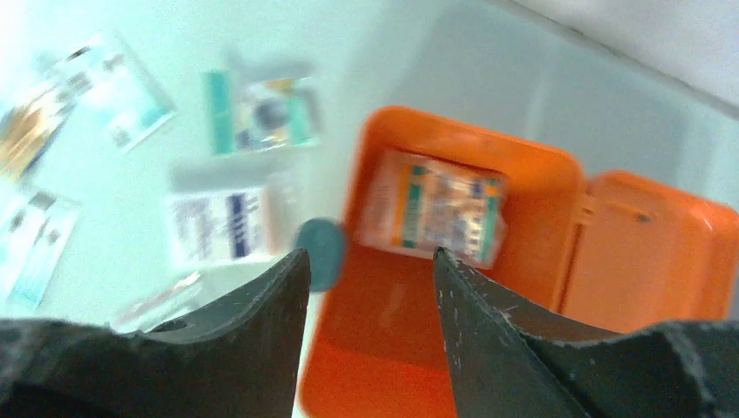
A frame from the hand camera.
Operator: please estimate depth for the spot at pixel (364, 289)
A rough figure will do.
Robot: I'd estimate 36 centimeters.
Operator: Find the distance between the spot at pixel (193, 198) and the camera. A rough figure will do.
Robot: Looks like 34 centimeters.
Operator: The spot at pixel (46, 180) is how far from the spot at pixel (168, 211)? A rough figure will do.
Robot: I get 12 centimeters.
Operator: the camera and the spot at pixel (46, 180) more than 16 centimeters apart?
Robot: Yes.
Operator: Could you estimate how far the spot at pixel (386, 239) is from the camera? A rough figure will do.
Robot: Roughly 34 centimeters from the viewpoint.
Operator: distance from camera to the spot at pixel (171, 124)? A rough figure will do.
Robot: 36 centimeters from the camera.
